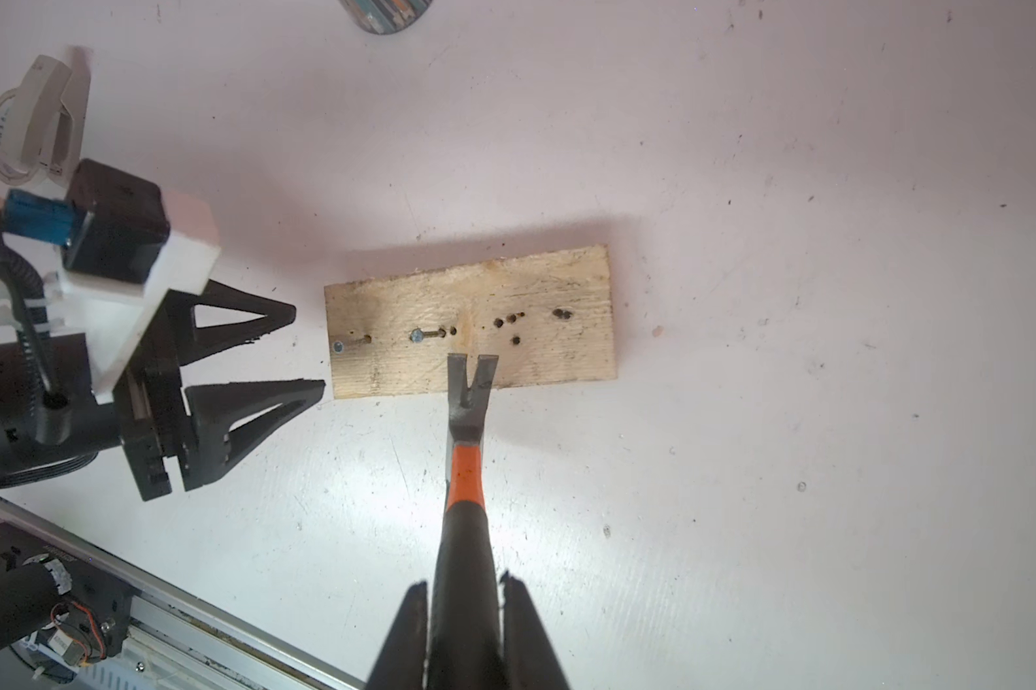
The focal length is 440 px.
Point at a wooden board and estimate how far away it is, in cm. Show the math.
Position in the image: (546, 295)
Edge pixels: (327, 332), (611, 311)
Span in pixels = √((611 - 327)² + (332 - 311)²) = 285 px
Real span ≈ 20.0 cm
Distance from the camera = focal length × real span / span in pixels = 440 × 20.0 / 285 = 30.9 cm
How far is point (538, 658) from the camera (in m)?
0.07
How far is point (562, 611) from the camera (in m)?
0.33
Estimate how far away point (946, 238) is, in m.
0.26
